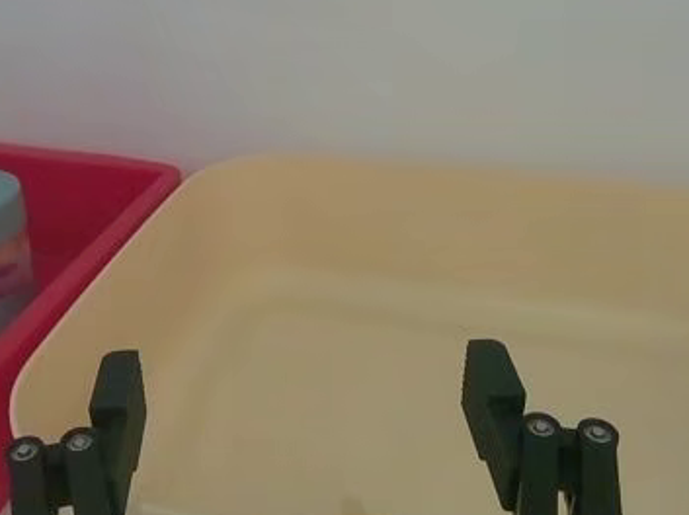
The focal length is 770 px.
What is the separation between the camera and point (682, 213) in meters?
0.38

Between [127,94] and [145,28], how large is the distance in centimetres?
4.1

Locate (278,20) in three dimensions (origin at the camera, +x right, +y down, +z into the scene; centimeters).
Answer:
(-3.4, -12.3, 38.7)

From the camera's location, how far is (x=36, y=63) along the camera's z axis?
0.42 metres

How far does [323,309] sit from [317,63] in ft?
0.43

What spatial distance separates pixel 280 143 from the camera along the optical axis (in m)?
0.42

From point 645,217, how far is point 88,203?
0.29 metres

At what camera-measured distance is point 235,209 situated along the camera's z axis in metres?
0.41

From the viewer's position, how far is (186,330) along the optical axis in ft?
1.25

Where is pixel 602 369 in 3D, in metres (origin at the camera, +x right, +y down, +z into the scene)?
(0.118, 0.051, 0.372)

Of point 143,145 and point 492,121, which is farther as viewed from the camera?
point 143,145

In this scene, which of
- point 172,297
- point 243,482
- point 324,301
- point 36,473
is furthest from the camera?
point 324,301

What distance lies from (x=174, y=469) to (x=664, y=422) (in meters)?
0.21

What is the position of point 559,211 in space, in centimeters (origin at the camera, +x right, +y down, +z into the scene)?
(10.5, -2.3, 39.0)

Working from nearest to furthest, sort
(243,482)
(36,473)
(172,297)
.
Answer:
(36,473) → (243,482) → (172,297)

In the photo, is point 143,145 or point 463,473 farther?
point 143,145

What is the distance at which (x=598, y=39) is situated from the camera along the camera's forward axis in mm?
359

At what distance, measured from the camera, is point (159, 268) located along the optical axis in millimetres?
348

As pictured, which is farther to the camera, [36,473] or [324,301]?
[324,301]

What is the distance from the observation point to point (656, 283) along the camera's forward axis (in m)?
0.39

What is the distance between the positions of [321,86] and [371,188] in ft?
0.20

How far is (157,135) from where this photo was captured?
17.08 inches

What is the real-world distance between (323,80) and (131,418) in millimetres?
275
